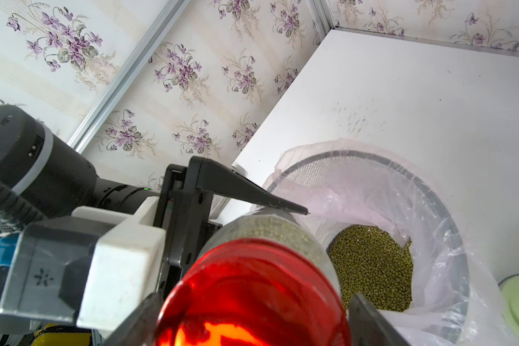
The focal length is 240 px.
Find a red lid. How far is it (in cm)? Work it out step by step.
Position in the image: (216, 321)
Edges: (161, 311), (344, 311)
Size in pixels = 344 - 161 = 183 px
True size: about 6.1 cm
Depth = focal length * true size / size in pixels = 240 * 6.1 / 183 = 8.0 cm
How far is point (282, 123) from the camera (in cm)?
74.1
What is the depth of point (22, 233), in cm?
8.3
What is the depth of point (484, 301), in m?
0.186
